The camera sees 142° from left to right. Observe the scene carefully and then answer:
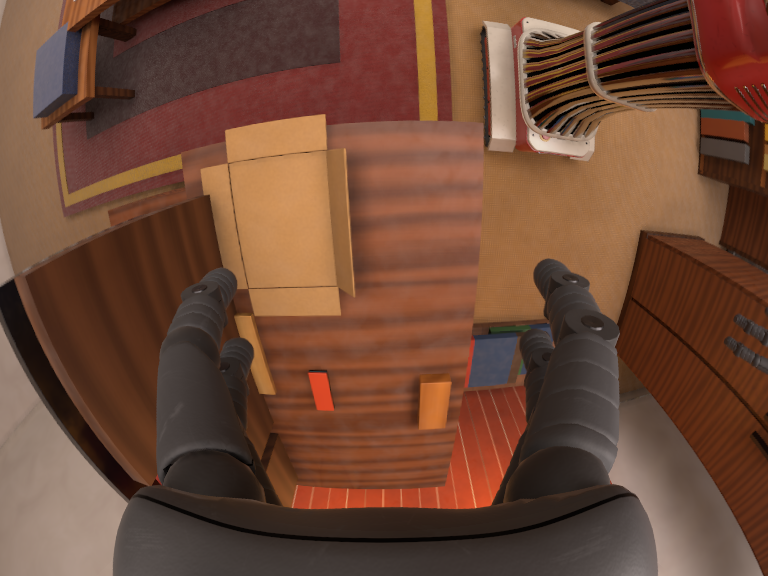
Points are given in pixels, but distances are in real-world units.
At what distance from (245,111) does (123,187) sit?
825 millimetres

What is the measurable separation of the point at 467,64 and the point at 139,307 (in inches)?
52.20

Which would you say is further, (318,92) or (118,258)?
(318,92)

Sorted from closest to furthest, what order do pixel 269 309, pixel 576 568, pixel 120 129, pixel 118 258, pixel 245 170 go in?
pixel 576 568, pixel 118 258, pixel 245 170, pixel 269 309, pixel 120 129

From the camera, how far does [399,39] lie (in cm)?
93.5

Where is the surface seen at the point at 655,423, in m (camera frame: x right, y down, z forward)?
(1.931, 0.963, 1.444)

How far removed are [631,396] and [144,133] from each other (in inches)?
137.31

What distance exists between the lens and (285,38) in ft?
3.012

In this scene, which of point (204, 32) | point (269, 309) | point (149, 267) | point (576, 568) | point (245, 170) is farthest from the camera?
point (204, 32)

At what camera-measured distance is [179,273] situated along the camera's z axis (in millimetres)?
334

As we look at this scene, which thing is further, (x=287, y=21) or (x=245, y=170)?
(x=287, y=21)

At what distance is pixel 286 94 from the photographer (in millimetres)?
1030

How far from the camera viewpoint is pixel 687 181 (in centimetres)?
110.8

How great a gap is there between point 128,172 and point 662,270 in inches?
108.04

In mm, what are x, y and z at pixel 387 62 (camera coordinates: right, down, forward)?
(14, -876, 980)

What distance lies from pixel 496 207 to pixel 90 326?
1.357m

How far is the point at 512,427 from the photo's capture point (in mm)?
1360

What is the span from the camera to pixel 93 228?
1268 millimetres

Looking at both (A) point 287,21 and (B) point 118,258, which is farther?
(A) point 287,21

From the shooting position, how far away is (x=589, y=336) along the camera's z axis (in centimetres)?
6.6

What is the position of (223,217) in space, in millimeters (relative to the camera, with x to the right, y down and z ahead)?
(-242, -106, 415)

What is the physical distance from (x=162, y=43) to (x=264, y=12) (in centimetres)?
54.7

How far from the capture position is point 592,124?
0.787m
